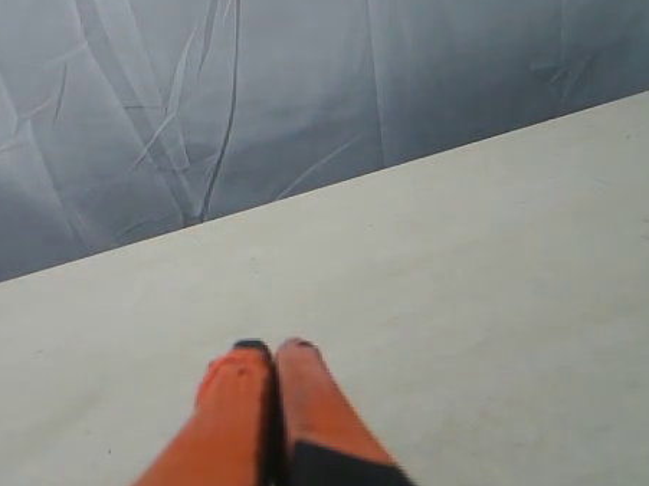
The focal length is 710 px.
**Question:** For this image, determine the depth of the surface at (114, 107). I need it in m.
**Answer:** about 0.771 meters

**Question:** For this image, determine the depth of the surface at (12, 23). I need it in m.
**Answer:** about 0.686 meters

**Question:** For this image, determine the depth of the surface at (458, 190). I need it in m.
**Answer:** about 0.735 meters

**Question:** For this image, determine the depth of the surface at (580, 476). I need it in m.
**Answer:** about 0.453 meters

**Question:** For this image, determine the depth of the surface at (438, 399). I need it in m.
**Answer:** about 0.513 meters

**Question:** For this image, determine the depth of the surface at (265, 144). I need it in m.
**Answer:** about 0.859 meters

